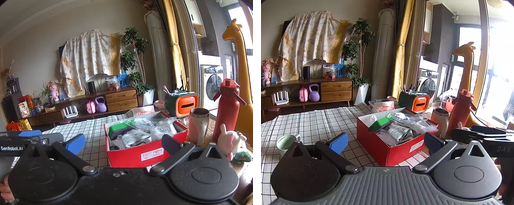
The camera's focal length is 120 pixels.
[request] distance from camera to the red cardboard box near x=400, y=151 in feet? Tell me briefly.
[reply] Close to 1.1 feet.
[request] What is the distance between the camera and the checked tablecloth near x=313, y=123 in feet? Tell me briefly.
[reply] I'd estimate 1.7 feet.
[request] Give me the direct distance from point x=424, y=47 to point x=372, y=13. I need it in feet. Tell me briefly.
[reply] They're about 4.2 feet apart.
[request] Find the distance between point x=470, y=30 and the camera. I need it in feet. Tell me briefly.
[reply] About 6.3 feet.
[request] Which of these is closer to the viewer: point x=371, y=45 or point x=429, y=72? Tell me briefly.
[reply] I'd say point x=371, y=45.
